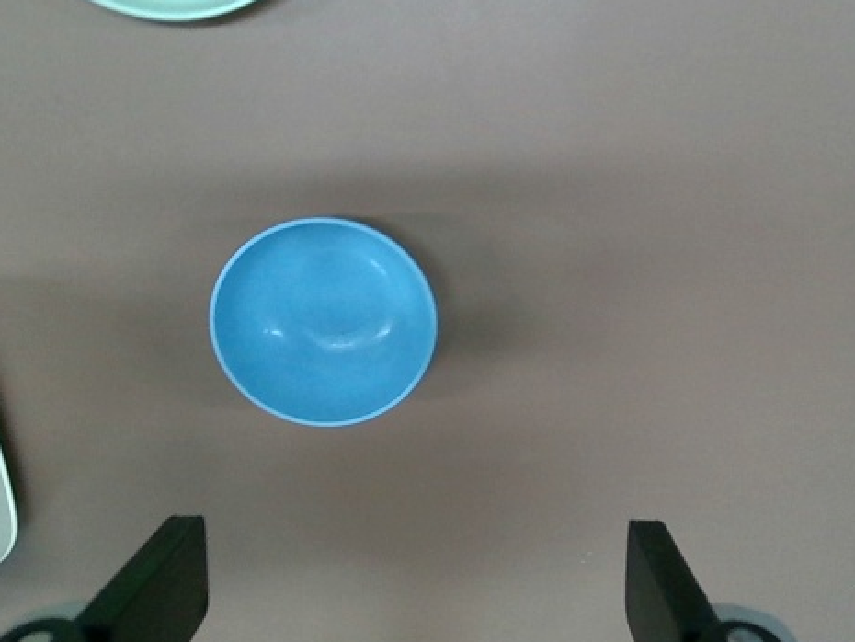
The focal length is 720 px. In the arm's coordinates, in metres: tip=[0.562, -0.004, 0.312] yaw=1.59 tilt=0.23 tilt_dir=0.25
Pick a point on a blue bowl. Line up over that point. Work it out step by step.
Blue bowl: pixel (322, 308)
Going straight down, the gripper lands at: (421, 210)
Offset right in the picture ~ -0.067 m
Offset up in the picture ~ -0.061 m
Picture right, in the arm's axes = (cos(yaw), sin(yaw)) = (cos(1.59), sin(1.59)) = (-0.019, 1.000)
Picture up, in the arm's axes = (-sin(yaw), cos(yaw)) = (-1.000, -0.019)
Move = offset right * picture right + offset up * picture up = -0.067 * (-0.019, 1.000) + (-0.061) * (-1.000, -0.019) = (0.062, -0.066) m
New position = tip + move = (0.562, -0.004) + (0.062, -0.066) = (0.624, -0.070) m
Length of the move = sqrt(0.062**2 + (-0.066)**2) = 0.091 m
Lined up to begin with (within 0.02 m)? 0.091 >= 0.02, so no
